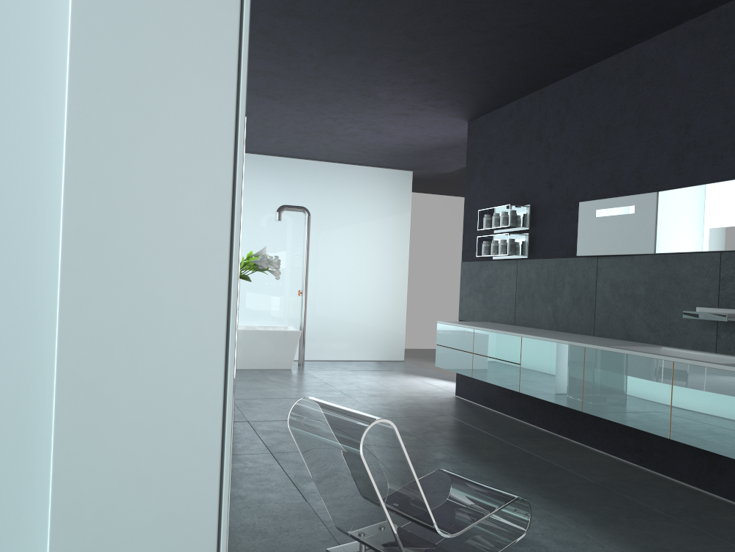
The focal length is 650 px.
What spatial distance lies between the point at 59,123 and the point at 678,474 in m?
5.39

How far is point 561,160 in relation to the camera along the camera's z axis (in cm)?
697

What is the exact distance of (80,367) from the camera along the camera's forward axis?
1456mm

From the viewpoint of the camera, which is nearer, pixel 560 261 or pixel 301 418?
pixel 301 418

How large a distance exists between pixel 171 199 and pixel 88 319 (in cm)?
33

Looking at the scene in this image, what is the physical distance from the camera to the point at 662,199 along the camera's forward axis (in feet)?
18.2

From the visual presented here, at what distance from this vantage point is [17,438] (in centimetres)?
100

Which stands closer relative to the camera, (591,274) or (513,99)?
(591,274)

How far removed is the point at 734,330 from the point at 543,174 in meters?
2.99

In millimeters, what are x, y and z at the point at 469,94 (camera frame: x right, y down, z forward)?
(1206, -2143, 7720)

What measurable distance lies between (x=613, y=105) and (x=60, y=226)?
19.3 ft

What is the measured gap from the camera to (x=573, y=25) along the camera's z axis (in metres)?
5.62

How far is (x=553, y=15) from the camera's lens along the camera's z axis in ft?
17.8

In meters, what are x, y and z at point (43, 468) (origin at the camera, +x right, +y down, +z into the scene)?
(-0.66, 0.39, 1.31)

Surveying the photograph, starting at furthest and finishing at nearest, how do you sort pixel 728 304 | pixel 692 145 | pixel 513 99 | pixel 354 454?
pixel 513 99, pixel 692 145, pixel 728 304, pixel 354 454

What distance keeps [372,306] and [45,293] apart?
450 inches

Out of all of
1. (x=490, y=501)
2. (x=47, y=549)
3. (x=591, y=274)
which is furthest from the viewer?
(x=591, y=274)

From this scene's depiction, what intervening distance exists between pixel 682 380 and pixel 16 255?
4363mm

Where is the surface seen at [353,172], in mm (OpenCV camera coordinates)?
(-261, -1982, 12521)

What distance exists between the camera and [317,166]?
12.3m

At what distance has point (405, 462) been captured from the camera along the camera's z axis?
3.11 m

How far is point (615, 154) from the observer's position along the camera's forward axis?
6185 mm

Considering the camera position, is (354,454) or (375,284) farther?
(375,284)
